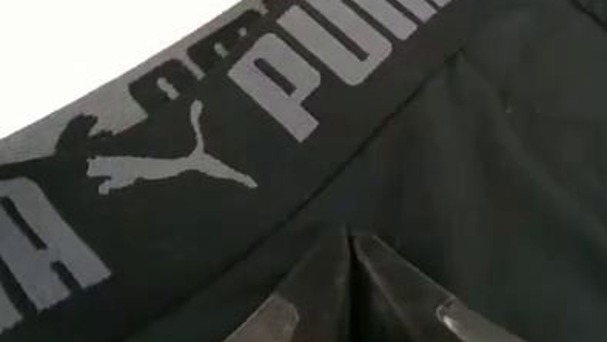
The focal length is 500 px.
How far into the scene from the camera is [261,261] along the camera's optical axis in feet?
0.38

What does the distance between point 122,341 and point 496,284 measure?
0.307 ft

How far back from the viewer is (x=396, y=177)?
134 millimetres

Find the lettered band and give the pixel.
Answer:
[265,91]

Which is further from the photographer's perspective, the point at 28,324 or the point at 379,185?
the point at 379,185

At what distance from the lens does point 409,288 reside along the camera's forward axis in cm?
7.8

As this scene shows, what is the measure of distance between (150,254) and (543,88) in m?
0.13

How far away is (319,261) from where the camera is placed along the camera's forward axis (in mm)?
90

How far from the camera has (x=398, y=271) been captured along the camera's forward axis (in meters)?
0.09

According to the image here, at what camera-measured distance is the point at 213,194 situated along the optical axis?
118 mm

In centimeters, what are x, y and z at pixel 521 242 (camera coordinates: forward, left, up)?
(13.6, -6.0, -2.0)

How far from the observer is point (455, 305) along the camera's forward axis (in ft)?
0.24

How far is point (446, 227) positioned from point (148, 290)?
0.251ft

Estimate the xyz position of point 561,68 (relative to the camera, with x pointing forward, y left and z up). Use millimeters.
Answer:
(160, -83, 33)

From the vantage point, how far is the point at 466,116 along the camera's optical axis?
0.14 m

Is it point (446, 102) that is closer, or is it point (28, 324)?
point (28, 324)

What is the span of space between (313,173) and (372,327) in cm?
5.2
